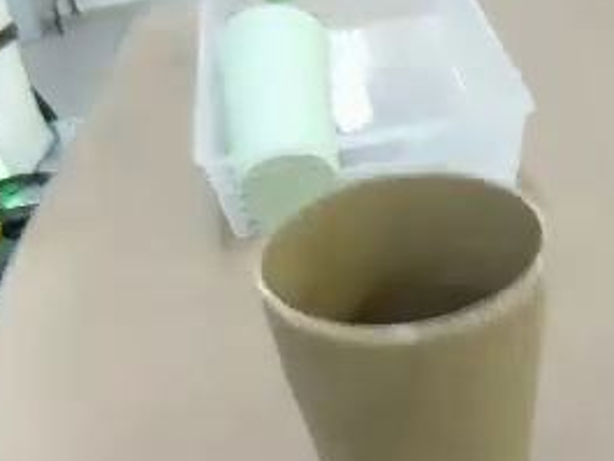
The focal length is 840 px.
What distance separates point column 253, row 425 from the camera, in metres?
Roughly 0.411 metres

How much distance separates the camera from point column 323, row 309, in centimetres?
Roughly 27.4 centimetres

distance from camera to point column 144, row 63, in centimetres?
Roughly 89.2 centimetres

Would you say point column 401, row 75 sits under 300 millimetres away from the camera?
No

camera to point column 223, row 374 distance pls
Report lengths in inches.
Roughly 17.7 inches

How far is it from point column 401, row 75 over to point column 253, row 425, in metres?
Roughly 0.427 metres

